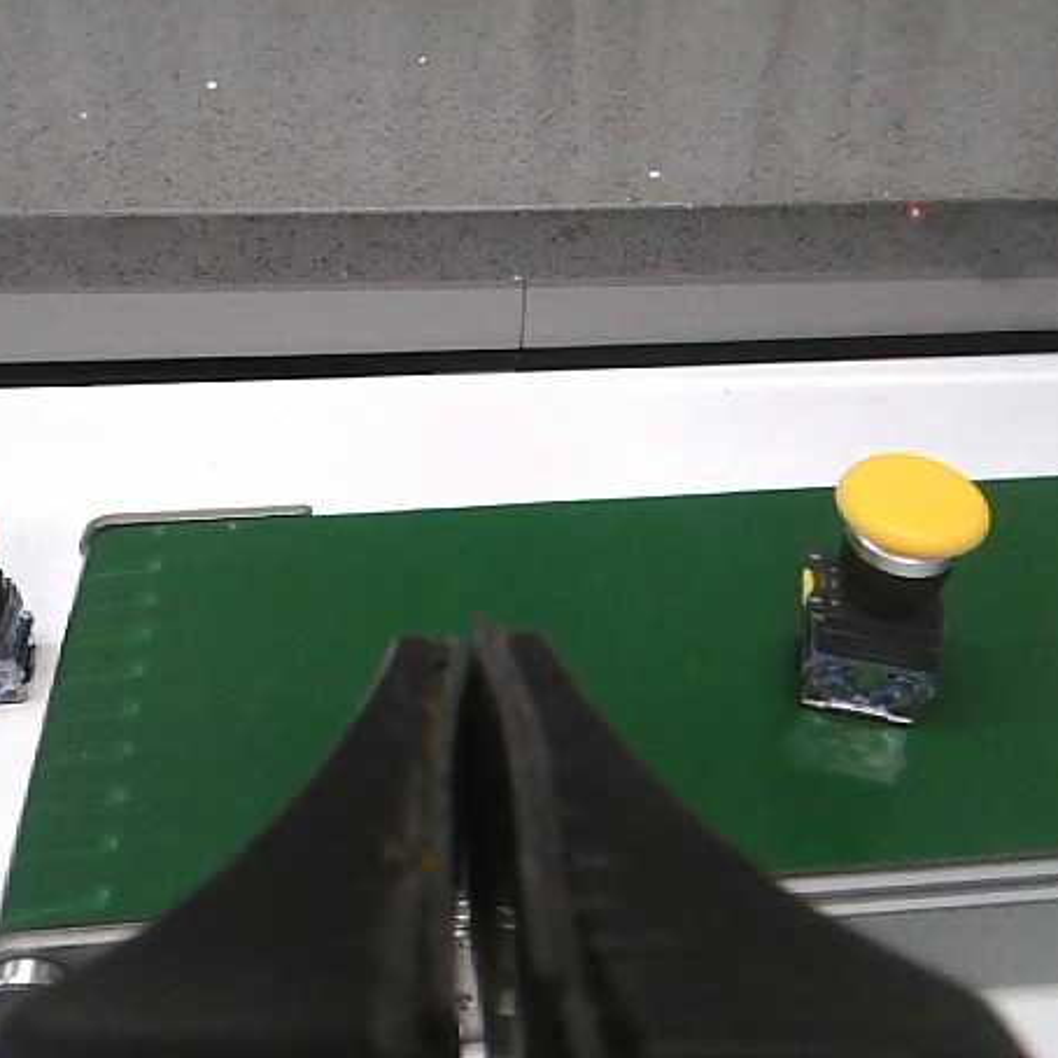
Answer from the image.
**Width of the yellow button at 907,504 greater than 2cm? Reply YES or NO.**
YES

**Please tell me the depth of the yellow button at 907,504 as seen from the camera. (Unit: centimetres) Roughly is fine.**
32cm, roughly.

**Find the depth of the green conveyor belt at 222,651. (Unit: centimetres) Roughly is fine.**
Close to 36cm.

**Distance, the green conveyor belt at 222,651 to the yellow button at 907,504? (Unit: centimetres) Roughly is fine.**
The distance is about 21cm.

